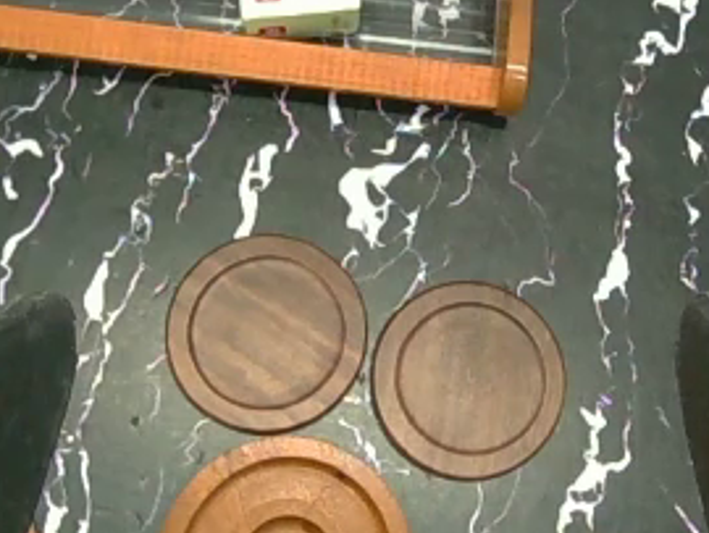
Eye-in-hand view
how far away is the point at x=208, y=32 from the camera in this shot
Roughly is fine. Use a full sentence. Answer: The photo places the point at x=208, y=32 at a depth of 19 inches.
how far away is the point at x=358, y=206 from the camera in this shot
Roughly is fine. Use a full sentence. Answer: The photo places the point at x=358, y=206 at a depth of 19 inches.
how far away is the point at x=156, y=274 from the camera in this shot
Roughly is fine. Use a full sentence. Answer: The photo places the point at x=156, y=274 at a depth of 19 inches.
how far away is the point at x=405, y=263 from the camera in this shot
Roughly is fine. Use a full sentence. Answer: The photo places the point at x=405, y=263 at a depth of 19 inches.
